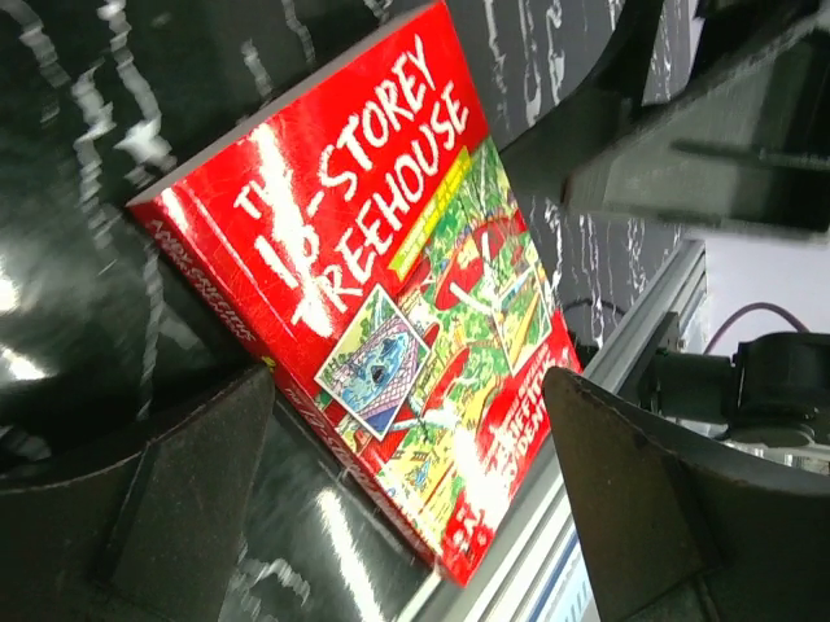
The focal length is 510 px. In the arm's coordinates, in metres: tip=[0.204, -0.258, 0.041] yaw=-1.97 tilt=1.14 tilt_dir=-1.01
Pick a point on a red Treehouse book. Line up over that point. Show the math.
Red Treehouse book: at (350, 230)
Where the gripper would land: (364, 375)
Error right in the image ≈ -0.008 m
Error up in the image ≈ 0.045 m
Image right, in the arm's axes = (cos(yaw), sin(yaw)) = (cos(-1.97), sin(-1.97)) = (-0.389, -0.921)
Image up, in the arm's axes = (-sin(yaw), cos(yaw)) = (0.921, -0.389)
Move = error right * image right + error up * image up = -0.008 * (-0.389, -0.921) + 0.045 * (0.921, -0.389) = (0.045, -0.010) m
New position = tip + move = (0.204, -0.258) + (0.045, -0.010) = (0.249, -0.268) m
Distance to move = sqrt(0.045^2 + (-0.010)^2) = 0.046 m
Lined up before moving (within 0.02 m)? 0.046 >= 0.02, so no
